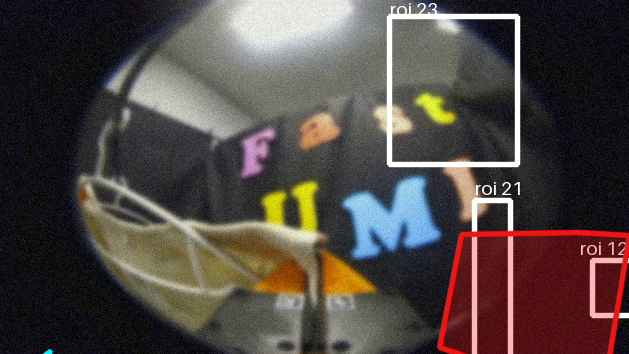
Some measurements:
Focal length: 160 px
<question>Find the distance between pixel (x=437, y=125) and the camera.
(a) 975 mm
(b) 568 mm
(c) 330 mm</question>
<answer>b</answer>
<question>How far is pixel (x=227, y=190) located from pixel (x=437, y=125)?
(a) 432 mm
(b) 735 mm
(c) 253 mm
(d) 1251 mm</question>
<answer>d</answer>
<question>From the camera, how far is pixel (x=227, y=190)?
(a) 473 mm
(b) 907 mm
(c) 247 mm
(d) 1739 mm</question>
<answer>b</answer>
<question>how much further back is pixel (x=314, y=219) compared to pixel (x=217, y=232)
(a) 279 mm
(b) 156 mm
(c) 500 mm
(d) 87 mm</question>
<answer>c</answer>
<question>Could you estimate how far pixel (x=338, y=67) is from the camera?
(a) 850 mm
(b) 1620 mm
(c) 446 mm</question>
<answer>b</answer>
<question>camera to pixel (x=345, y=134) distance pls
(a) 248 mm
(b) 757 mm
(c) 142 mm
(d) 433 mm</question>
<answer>b</answer>
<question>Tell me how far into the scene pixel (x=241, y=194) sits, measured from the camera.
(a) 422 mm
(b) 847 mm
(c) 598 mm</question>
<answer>b</answer>
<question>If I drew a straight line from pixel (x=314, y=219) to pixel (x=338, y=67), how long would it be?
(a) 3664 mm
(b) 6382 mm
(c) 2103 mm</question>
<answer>c</answer>
